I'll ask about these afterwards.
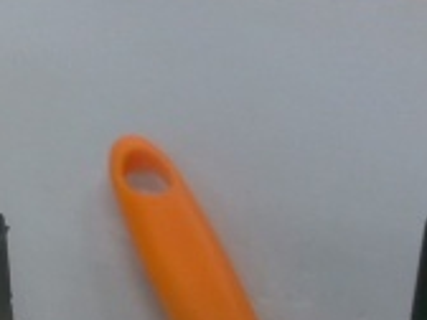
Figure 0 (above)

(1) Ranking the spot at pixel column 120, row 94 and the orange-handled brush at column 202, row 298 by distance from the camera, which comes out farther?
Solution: spot at pixel column 120, row 94
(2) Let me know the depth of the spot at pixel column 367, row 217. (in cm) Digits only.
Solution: 19
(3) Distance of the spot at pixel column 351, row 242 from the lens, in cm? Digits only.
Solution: 19
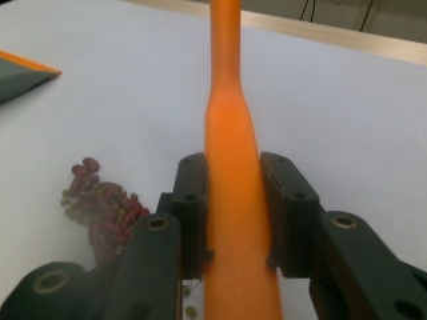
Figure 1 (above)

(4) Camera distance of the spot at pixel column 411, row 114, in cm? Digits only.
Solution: 24
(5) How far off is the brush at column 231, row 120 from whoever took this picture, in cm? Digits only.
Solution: 10
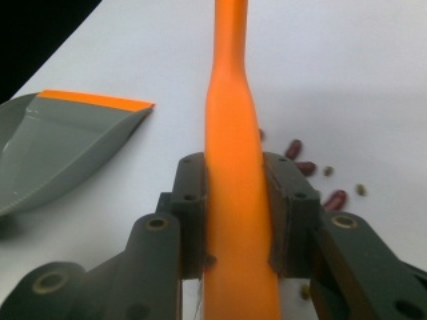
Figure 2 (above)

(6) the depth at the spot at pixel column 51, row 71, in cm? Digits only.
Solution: 36
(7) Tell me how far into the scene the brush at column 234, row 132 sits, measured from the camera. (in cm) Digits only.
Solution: 9
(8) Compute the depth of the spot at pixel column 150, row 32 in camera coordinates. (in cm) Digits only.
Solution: 32
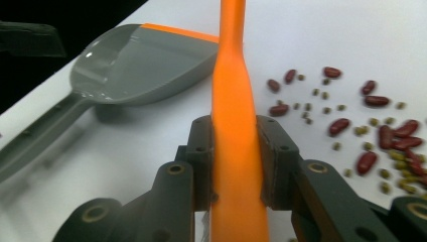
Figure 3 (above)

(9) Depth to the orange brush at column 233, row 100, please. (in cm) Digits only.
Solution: 9
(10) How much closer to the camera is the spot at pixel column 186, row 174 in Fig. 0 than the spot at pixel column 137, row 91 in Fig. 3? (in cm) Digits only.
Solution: 3
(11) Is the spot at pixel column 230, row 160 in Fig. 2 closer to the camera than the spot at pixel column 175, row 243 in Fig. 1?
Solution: No
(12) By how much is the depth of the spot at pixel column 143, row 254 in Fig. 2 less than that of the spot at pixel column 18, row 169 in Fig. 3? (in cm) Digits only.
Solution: 12
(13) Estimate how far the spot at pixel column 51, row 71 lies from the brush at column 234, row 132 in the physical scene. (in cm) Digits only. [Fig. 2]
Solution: 36
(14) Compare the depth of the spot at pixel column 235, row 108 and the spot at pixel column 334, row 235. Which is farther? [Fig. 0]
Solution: spot at pixel column 235, row 108
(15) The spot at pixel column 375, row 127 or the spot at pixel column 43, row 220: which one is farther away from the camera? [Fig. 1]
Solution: spot at pixel column 375, row 127
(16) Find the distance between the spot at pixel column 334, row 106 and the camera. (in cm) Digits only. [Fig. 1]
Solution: 25
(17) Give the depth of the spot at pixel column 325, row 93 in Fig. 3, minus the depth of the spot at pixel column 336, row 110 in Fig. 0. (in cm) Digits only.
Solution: -7
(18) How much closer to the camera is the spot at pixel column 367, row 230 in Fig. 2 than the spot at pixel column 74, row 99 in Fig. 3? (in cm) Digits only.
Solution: 14
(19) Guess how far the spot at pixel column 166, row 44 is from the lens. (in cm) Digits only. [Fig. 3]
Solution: 27
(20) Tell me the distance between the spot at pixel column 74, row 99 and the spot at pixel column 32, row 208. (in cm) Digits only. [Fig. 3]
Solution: 10
